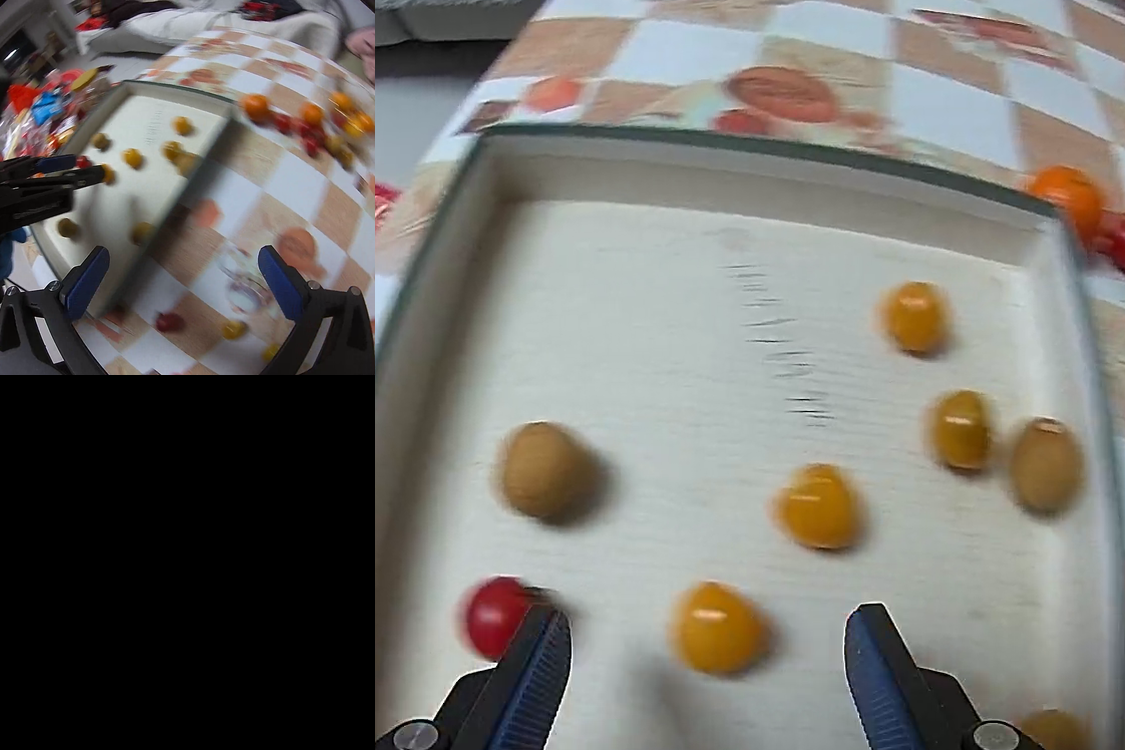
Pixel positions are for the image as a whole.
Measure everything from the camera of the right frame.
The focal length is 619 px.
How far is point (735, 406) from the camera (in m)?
0.182
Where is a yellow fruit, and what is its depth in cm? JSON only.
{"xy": [717, 624], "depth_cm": 14.0}
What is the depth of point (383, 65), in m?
1.067
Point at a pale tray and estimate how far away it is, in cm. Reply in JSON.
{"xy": [1092, 392], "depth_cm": 16.3}
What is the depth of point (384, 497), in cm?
15.8
